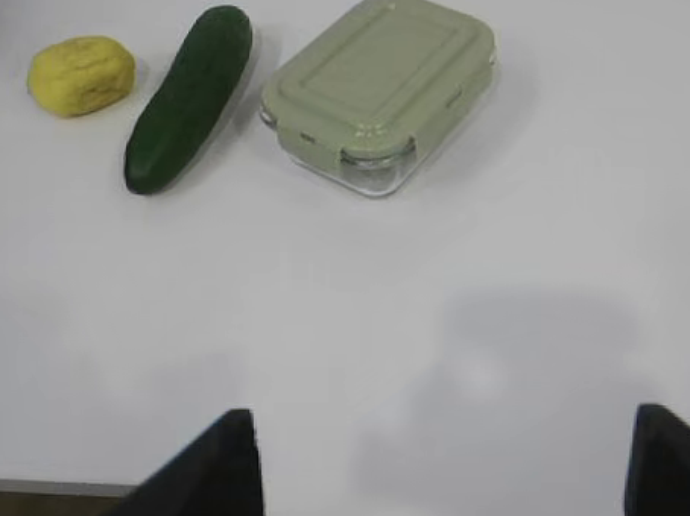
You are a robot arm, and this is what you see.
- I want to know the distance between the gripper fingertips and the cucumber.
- 15.9in.
